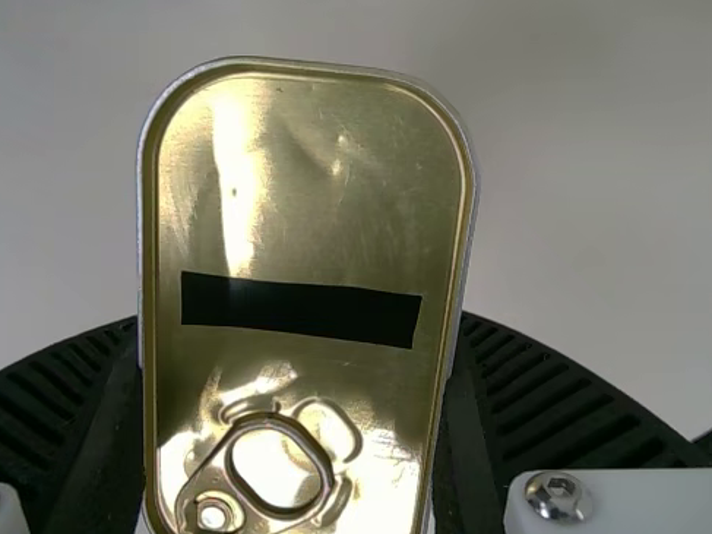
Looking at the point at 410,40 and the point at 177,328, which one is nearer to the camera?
the point at 177,328

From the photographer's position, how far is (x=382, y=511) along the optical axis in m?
0.101

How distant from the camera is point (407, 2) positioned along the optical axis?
23.6 centimetres

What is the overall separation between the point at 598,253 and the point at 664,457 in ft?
0.593

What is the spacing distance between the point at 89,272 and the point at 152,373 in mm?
166

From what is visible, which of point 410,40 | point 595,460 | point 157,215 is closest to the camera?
point 595,460

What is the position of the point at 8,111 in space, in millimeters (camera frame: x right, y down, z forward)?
(-148, -66, 239)

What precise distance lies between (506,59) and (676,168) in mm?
83

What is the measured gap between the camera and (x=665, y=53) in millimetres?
237

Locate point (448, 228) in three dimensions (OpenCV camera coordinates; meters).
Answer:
(0.015, -0.006, 0.094)

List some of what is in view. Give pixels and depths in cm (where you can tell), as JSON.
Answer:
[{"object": "plain black strip", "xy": [301, 310], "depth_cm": 9.6}, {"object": "SPAM tin", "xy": [306, 204], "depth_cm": 9.4}, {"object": "pull ring", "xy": [265, 528]}]

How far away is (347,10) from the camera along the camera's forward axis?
0.774 feet

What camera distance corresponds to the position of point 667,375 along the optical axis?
0.246 m

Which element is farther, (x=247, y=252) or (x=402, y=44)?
(x=402, y=44)

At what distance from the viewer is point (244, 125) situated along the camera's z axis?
9.3 cm

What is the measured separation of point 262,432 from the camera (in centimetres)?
9.9

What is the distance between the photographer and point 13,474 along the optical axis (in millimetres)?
72
